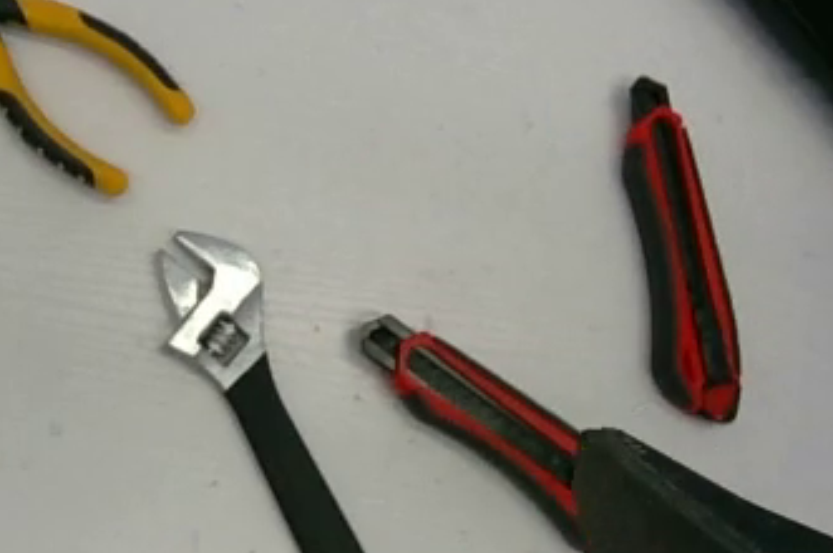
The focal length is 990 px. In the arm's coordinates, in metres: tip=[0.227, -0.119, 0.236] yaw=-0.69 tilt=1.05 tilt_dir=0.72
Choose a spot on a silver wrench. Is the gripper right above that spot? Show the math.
Silver wrench: pixel (212, 277)
Going straight down, the gripper lands at: (141, 472)
Error right in the picture: about 0.026 m
Error up in the picture: about 0.076 m
Picture right, in the arm's axes = (cos(yaw), sin(yaw)) = (cos(-0.69), sin(-0.69)) = (0.771, -0.637)
Picture up, in the arm's axes = (-sin(yaw), cos(yaw)) = (0.637, 0.771)
Move = error right * picture right + error up * picture up = 0.026 * (0.771, -0.637) + 0.076 * (0.637, 0.771) = (0.068, 0.042) m
New position = tip + move = (0.227, -0.119) + (0.068, 0.042) = (0.295, -0.077) m
Length of the move = sqrt(0.068^2 + 0.042^2) = 0.080 m
Lined up (within 0.02 m)? 0.080 >= 0.02, so no
